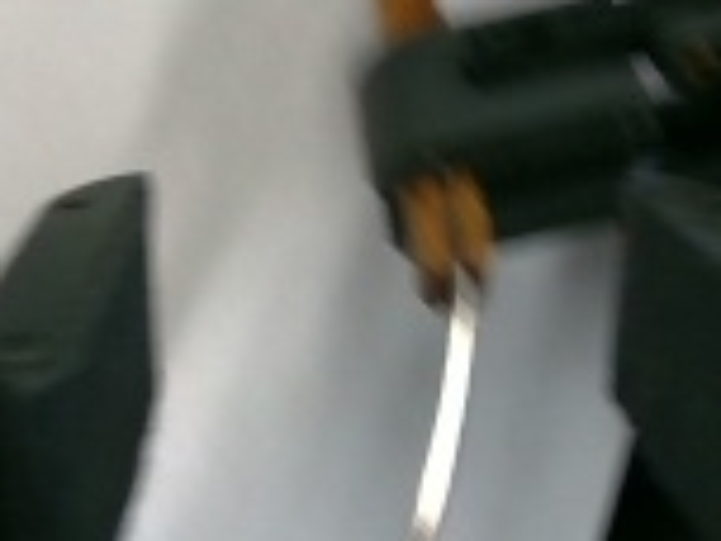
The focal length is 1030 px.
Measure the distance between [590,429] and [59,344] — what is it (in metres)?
0.16

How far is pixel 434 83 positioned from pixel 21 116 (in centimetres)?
9.3

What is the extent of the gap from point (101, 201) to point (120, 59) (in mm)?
119

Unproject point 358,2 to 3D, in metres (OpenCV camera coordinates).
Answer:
(-0.001, -0.061, 0.228)

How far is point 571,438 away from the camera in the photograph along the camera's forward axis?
0.709 feet

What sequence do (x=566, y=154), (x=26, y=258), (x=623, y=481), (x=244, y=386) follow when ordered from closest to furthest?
(x=26, y=258)
(x=566, y=154)
(x=244, y=386)
(x=623, y=481)

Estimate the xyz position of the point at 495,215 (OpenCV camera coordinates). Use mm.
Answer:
(19, -8, 152)

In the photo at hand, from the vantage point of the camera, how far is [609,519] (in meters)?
0.21

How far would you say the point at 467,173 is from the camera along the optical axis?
14.6 centimetres

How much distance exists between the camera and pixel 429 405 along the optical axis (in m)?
0.21

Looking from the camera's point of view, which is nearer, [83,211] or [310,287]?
[83,211]

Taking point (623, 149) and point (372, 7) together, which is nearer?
point (623, 149)

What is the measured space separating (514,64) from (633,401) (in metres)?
0.06

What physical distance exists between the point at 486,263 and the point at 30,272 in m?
0.08

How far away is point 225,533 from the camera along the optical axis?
0.618ft

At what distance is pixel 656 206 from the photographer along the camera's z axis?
0.10 metres

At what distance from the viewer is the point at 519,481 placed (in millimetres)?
210

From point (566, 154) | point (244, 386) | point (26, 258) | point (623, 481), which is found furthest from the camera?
point (623, 481)

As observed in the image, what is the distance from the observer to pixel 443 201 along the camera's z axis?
14.7cm

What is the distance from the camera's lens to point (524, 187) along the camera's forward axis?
15.1 centimetres

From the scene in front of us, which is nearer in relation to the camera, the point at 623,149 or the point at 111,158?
the point at 623,149

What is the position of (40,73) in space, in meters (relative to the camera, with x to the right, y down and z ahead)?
(-0.064, -0.040, 0.200)
